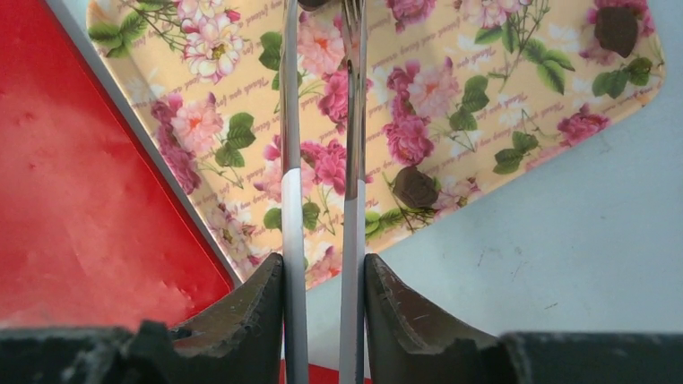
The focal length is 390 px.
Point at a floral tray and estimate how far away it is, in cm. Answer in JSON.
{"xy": [497, 82], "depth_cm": 24.4}
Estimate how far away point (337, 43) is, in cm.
23.6
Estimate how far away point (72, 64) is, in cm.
23.3
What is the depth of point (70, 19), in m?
0.230
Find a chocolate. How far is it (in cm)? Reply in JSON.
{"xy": [617, 29], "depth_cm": 24.0}
